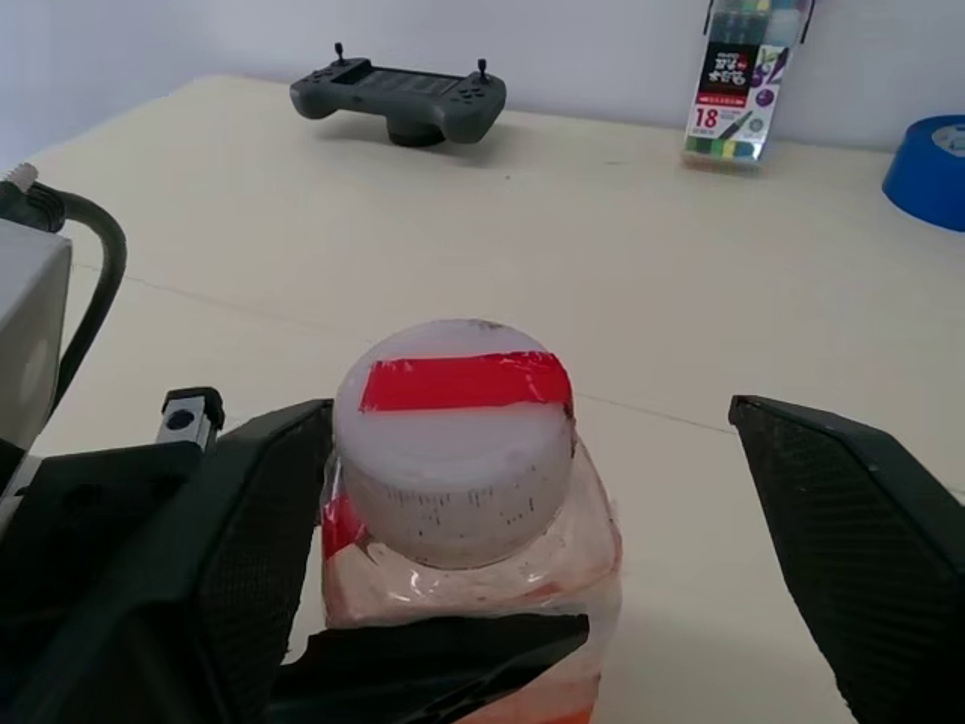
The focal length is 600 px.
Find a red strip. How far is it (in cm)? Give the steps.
Location: (507, 377)
Edges: (367, 384), (568, 377)
Size in the image = sqrt((568 - 367)^2 + (384 - 377)^2) = 201 px
True size: about 3.1 cm
Distance from the camera = focal length * true size / size in the image = 600 * 3.1 / 201 = 9.3 cm
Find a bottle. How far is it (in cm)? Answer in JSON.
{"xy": [468, 504], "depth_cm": 8.2}
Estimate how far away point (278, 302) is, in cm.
40.0
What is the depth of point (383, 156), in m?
0.565
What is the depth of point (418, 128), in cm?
55.4
